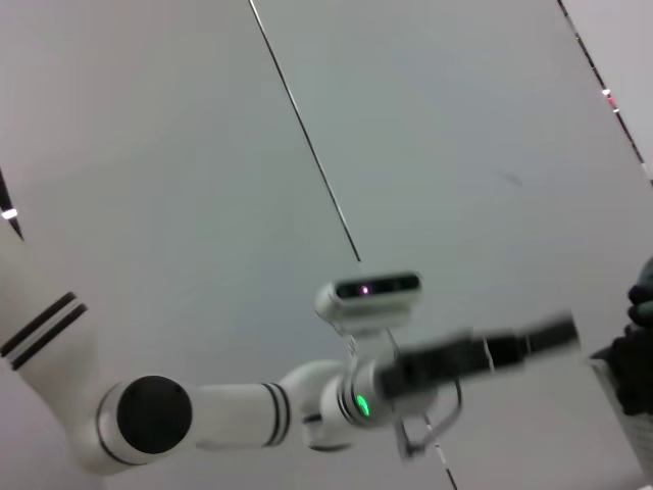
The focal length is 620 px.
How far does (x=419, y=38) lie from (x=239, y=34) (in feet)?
0.798

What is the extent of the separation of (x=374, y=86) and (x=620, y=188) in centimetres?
33.9

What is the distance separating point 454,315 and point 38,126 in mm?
591

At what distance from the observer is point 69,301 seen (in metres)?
0.471

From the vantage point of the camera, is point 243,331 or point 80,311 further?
point 243,331

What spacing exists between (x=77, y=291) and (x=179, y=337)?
141 mm

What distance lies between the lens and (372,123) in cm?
81.4

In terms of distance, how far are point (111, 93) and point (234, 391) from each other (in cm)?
50.5

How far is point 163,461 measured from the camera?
27.70 inches

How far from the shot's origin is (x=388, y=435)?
0.715 m

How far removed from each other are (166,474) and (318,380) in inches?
11.11

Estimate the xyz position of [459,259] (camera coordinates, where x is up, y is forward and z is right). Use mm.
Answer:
(-17, 776, 158)

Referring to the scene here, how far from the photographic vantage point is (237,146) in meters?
0.810

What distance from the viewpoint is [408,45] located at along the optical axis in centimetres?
83.2

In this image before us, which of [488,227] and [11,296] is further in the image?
[488,227]

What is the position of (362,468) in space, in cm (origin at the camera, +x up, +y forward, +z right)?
(-25.4, 71.2, 3.3)

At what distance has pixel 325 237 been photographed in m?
0.785

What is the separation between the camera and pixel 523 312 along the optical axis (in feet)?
2.496

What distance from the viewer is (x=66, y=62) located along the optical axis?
83.4cm

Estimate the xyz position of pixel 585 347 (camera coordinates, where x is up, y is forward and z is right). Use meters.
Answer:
(-0.122, 0.751, 0.303)

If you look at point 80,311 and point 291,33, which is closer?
point 80,311
